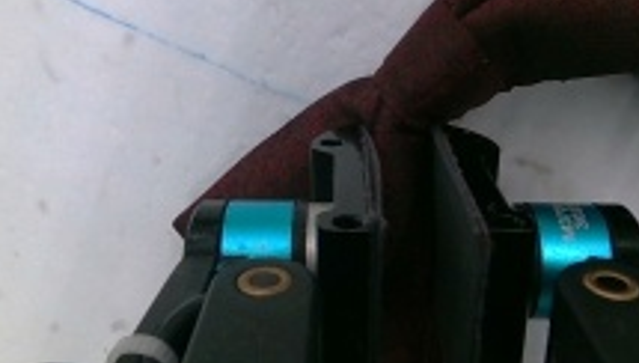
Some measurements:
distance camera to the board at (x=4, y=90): 13.9 centimeters.
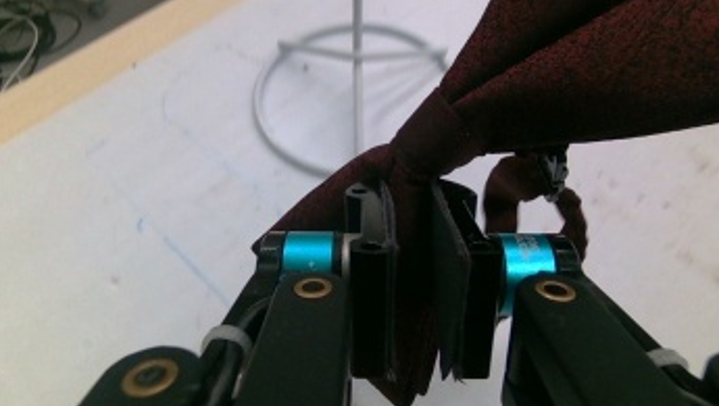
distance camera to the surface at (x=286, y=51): 32.1 centimeters.
